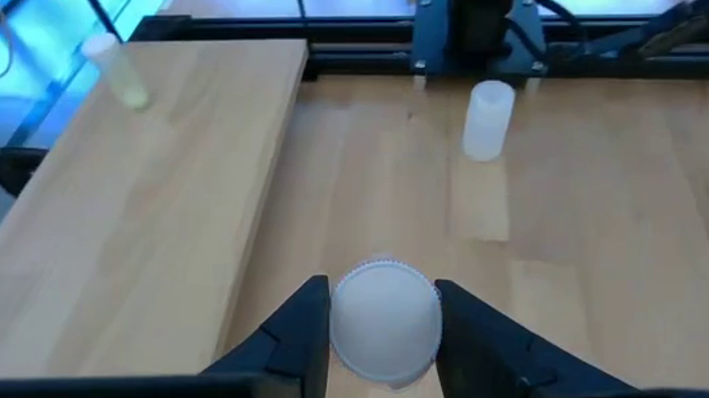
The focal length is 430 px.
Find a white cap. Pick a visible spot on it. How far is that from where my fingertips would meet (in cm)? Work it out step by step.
Where the fingertips would meet: pixel (389, 300), depth: about 11.0 cm
White cap: pixel (385, 300), depth: about 9.6 cm
Forward = object depth - fingertip depth = 9.6 - 11.0 = -1.4 cm
Right of the fingertips: about -0.2 cm
Down from the fingertips: about -0.2 cm
Straight-line distance = sqrt(forward^2 + right^2 + down^2) = sqrt((-1.4)^2 + (-0.2)^2 + (-0.2)^2) = 1.4 cm
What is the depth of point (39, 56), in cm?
205.8
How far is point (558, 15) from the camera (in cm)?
41.2
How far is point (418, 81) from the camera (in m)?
0.423
